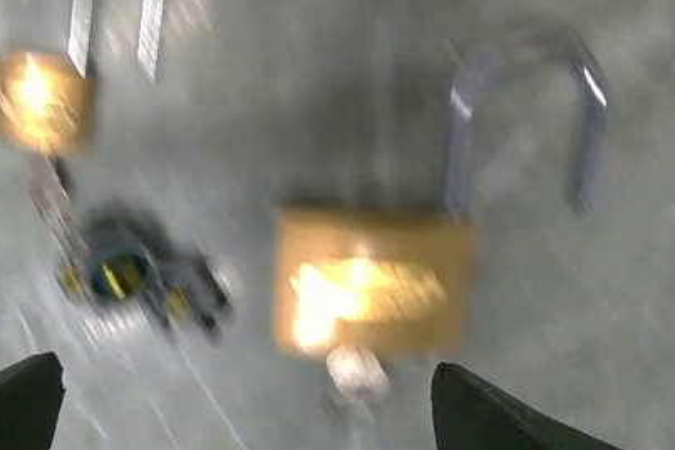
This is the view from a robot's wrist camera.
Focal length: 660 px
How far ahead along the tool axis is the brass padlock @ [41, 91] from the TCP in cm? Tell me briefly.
9.8 centimetres from the fingertips.
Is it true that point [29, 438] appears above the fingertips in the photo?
No.
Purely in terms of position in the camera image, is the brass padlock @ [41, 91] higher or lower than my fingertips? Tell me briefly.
In the camera image, the brass padlock @ [41, 91] appears higher than the fingertips.
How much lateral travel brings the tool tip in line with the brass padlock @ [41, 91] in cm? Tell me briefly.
It comes to 6.7 centimetres to the left.
